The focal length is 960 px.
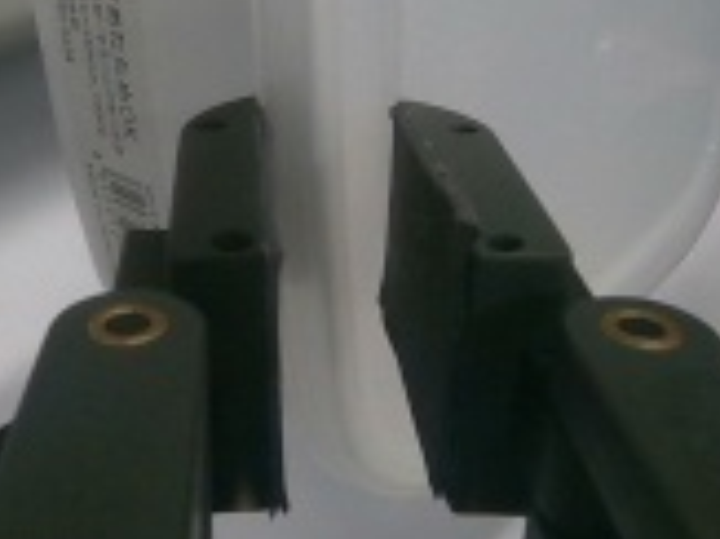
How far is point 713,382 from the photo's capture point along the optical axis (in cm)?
7.3

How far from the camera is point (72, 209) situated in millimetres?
244

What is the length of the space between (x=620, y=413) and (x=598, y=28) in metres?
0.126

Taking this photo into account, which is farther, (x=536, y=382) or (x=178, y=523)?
(x=536, y=382)

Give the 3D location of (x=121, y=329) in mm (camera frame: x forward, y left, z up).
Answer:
(77, 19, -5)

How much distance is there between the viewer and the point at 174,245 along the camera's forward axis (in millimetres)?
84

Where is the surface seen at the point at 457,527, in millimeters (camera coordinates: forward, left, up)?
(247, -23, -64)

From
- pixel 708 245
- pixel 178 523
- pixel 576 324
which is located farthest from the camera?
pixel 708 245

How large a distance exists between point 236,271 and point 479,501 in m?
0.033

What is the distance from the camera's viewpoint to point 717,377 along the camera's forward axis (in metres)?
0.073

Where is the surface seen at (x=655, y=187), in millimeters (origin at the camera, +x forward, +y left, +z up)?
(198, -59, 17)

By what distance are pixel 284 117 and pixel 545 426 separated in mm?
52

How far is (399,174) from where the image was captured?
0.111 m

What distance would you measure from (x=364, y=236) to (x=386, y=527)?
0.427 feet

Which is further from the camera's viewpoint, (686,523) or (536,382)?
(536,382)

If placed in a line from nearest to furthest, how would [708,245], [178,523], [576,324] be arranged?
[178,523]
[576,324]
[708,245]

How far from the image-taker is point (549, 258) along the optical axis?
8.5cm

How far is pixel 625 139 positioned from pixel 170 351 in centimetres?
14.0

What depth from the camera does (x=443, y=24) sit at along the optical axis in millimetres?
155

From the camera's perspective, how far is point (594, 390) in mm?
73

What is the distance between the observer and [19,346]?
0.219m
